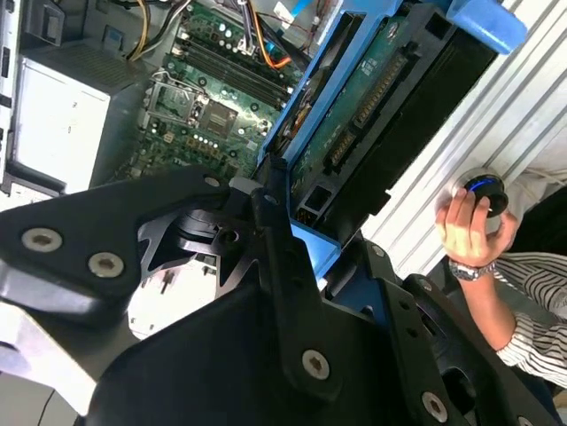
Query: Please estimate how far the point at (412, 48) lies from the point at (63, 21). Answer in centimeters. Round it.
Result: ~32 cm
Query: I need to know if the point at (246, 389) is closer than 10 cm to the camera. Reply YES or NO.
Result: YES
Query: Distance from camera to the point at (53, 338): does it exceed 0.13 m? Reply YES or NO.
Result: NO
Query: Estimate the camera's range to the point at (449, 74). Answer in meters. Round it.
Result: ~0.10 m
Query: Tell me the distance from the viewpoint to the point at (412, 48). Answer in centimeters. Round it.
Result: ~10 cm
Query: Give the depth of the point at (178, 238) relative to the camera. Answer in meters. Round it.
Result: ~0.10 m
